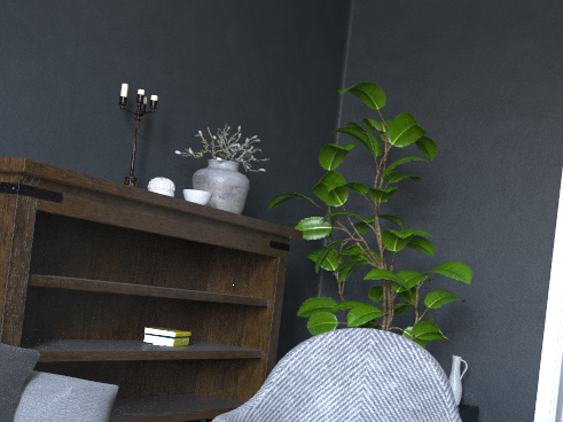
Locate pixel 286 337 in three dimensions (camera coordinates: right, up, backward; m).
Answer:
(0.03, -0.71, -5.65)

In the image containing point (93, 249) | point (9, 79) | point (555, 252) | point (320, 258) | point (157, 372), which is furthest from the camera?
point (555, 252)

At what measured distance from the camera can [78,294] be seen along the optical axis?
3.87 metres

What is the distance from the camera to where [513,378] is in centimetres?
545

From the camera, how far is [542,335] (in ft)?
17.8

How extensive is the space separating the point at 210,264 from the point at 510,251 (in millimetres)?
1784

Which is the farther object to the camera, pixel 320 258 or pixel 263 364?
pixel 320 258

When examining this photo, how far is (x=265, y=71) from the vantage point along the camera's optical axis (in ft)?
17.1

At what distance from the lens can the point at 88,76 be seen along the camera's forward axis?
3923mm

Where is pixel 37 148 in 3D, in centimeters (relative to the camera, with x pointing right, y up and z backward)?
(-86, 22, -368)

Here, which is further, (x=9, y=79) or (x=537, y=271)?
(x=537, y=271)

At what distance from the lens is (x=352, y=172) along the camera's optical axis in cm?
601

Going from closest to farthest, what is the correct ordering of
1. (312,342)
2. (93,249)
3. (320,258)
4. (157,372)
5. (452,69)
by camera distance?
1. (312,342)
2. (93,249)
3. (157,372)
4. (320,258)
5. (452,69)

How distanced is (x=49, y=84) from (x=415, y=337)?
2.02 meters

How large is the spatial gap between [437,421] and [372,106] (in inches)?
105

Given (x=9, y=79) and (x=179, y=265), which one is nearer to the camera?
(x=9, y=79)

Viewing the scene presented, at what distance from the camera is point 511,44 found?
18.7ft

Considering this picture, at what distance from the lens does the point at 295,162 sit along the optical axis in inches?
221

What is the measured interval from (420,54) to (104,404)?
151 inches

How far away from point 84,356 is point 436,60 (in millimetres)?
3250

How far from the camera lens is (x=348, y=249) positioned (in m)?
4.87

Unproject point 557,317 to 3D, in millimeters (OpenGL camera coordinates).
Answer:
(1480, -566, -5352)

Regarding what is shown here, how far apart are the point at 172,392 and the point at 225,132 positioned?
1175mm
